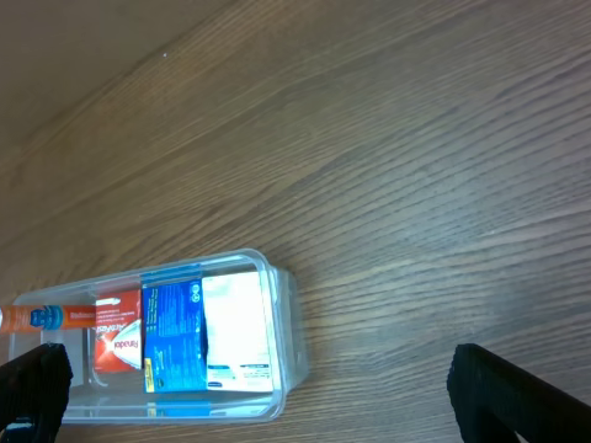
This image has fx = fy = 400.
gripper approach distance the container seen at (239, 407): 0.177 m
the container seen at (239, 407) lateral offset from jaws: left by 0.014 m
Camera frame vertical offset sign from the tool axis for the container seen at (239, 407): down
